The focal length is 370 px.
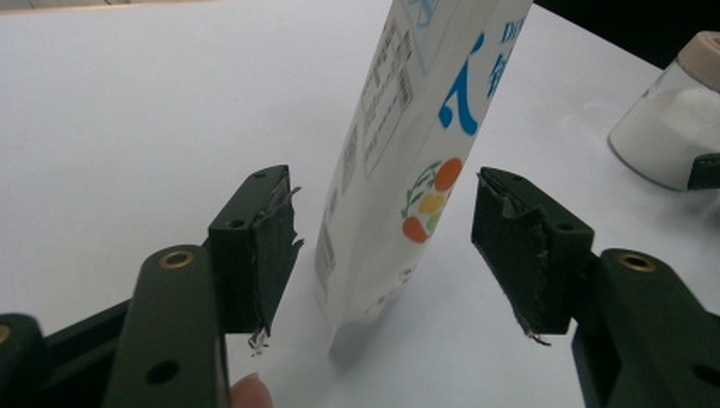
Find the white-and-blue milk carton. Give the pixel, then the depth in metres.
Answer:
(408,145), 0.109 metres

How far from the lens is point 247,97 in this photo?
0.260 m

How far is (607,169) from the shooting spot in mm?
294

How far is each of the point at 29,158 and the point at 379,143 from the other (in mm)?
191

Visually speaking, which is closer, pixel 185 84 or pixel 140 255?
pixel 140 255

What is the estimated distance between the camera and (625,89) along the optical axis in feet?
1.341

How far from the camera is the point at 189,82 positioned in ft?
0.849

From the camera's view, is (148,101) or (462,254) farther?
(148,101)

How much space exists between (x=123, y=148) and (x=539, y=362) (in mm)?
244

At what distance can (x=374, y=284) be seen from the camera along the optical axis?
0.138 m

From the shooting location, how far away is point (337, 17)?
380 mm

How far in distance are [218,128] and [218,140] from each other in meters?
0.012

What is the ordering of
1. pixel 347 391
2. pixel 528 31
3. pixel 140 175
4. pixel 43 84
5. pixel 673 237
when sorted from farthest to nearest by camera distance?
pixel 528 31, pixel 673 237, pixel 43 84, pixel 140 175, pixel 347 391

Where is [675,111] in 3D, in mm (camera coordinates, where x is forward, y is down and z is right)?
(265, -67, 229)

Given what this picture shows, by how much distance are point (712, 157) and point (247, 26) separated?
37.2 centimetres

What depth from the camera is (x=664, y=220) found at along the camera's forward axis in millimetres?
264

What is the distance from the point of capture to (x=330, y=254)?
5.71 inches

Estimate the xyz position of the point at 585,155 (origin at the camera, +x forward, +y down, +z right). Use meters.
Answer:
(0.300, -0.040, 0.184)
